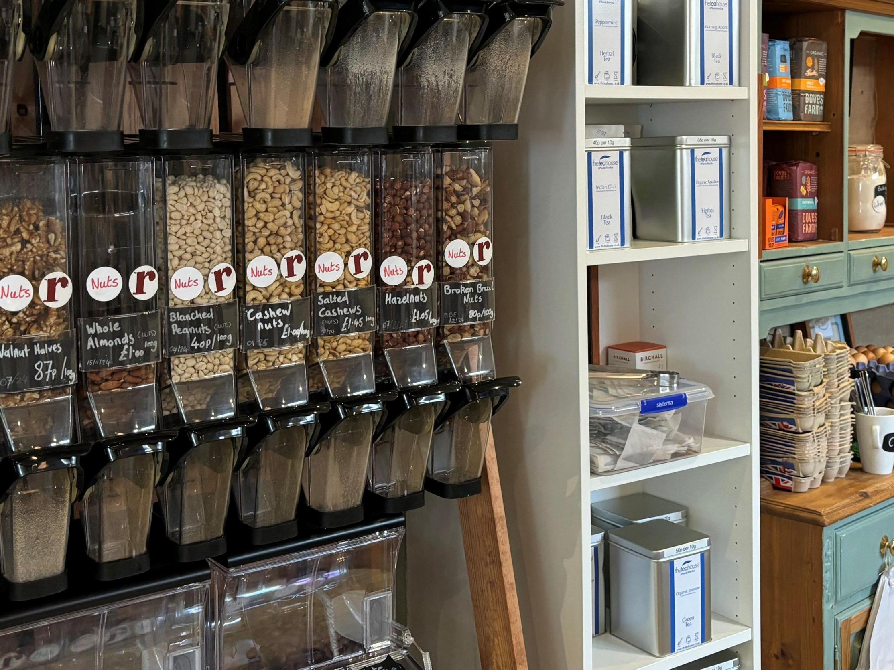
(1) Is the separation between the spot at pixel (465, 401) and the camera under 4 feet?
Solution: no
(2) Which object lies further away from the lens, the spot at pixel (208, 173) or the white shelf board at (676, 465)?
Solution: the white shelf board at (676, 465)
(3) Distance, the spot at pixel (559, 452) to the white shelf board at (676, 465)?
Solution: 0.9 feet
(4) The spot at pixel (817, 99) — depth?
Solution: 11.8 feet
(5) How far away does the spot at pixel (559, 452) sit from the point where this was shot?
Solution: 9.3 feet
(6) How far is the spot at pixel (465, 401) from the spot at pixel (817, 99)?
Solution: 5.2 feet
